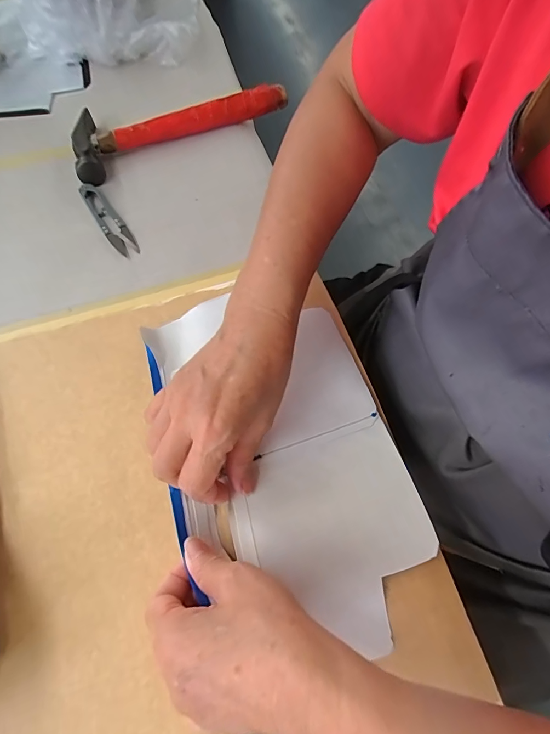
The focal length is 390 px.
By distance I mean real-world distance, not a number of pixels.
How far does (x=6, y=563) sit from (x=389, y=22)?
45.3cm

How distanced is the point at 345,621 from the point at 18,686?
8.55 inches

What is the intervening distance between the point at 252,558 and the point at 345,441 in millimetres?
108

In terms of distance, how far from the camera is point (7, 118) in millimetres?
457

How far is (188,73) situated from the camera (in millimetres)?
511

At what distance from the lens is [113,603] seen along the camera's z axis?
26.8 centimetres

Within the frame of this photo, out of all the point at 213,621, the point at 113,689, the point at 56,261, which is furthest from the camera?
the point at 56,261

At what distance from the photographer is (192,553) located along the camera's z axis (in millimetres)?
256

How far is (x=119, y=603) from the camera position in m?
0.27

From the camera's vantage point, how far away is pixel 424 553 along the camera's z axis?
26.3cm

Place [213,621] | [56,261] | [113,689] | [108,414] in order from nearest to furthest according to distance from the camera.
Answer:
[213,621] → [113,689] → [108,414] → [56,261]

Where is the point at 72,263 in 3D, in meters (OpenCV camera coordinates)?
(-0.201, -0.103, 0.384)

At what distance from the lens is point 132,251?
380 millimetres

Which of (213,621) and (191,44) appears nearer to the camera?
(213,621)

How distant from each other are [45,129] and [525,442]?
59.2 centimetres

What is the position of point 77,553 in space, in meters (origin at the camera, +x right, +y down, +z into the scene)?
(-0.143, 0.135, 0.279)

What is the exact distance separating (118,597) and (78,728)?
0.07 metres

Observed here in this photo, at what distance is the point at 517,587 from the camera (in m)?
0.34

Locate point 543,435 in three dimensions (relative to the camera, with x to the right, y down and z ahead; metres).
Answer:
(0.135, 0.034, 0.195)

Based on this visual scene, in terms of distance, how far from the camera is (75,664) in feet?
0.84

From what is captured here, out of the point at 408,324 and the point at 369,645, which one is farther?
the point at 408,324

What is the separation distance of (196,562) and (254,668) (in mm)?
86

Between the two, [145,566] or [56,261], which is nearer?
[145,566]
